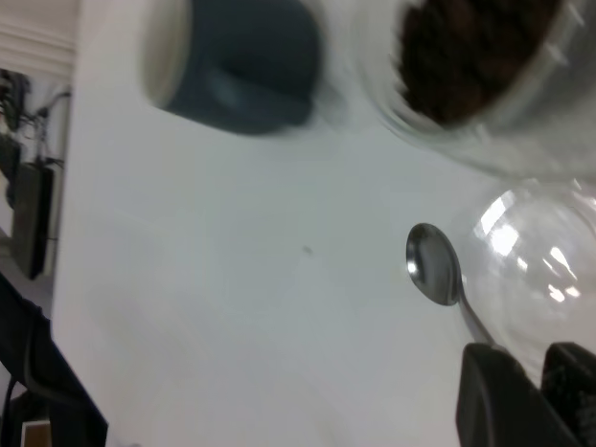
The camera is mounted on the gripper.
Q1. Between point [118, 408] and point [13, 413], which is further from where the shot was taken?
A1. point [13, 413]

Q2. distance from point [105, 167] to point [237, 322] in inches? A rough figure will do.
A2. 16 inches

Q3. Depth of point [237, 322] from the viewer in inches? A rough figure will do.
A3. 17 inches

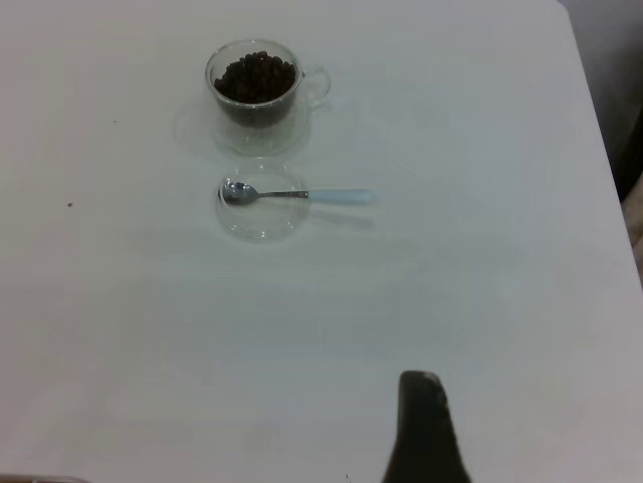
Q4. Between point [253, 324] and point [558, 107], which is further from where the shot was taken?
A4. point [558, 107]

Q5. distance from point [456, 327] to point [364, 68] in inches? A rough figure will do.
A5. 12 inches

Q6. Depth of point [448, 154] from the viewer in inches? A rough figure will do.
A6. 24 inches

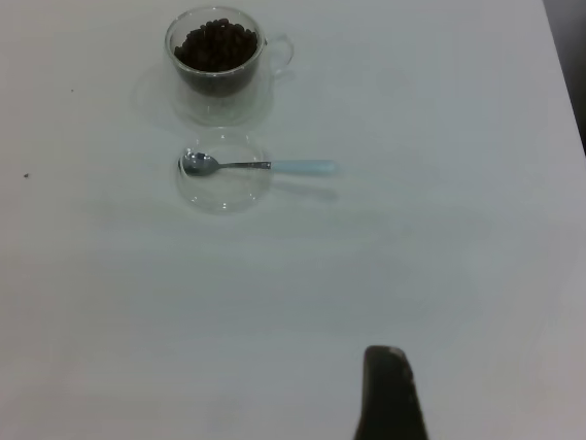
Q7. Between point [88, 322] and point [410, 181], which is further from where the shot was taken?
A7. point [410, 181]

Q8. distance from point [314, 42] to point [308, 248] in inches? A rough figure will do.
A8. 10 inches

Q9. Depth of point [275, 291] from the viewer in inches? A rough figure will do.
A9. 20 inches

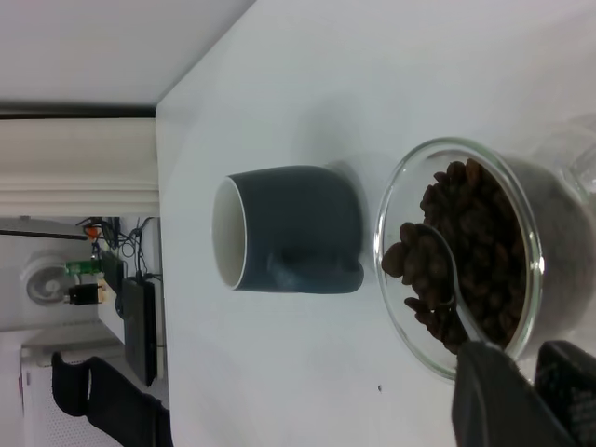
Q10. Between point [32, 336] and point [71, 65], which is further from where the shot was taken?
A10. point [32, 336]

Q11. distance from point [32, 336] to point [591, 237] in inches? A rough figure will do.
A11. 138 inches

Q12. Depth of point [63, 313] from the viewer in inches? A rough figure will do.
A12. 132 inches

